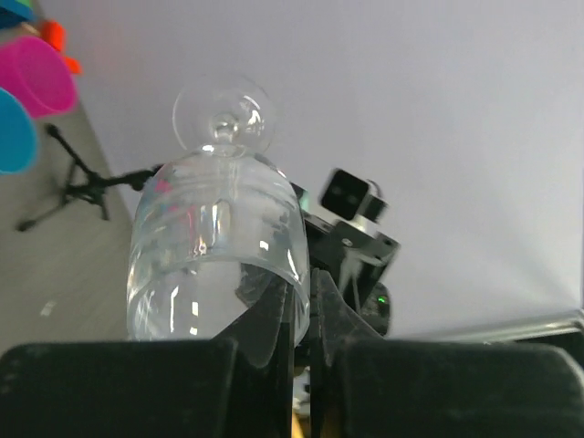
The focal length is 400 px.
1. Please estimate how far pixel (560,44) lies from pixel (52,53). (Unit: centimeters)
78.6
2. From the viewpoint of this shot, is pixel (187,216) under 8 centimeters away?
No
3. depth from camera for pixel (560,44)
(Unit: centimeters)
66.9
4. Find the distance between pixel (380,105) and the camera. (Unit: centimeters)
74.0
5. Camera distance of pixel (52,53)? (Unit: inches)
18.3
